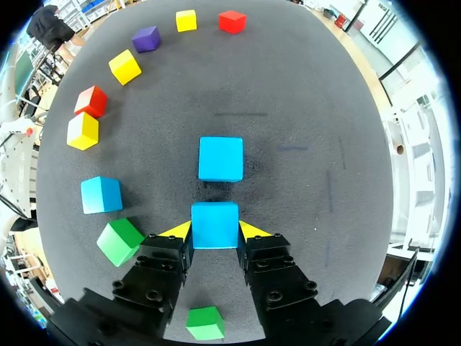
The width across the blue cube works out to 3 centimeters.
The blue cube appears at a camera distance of 9 centimeters.
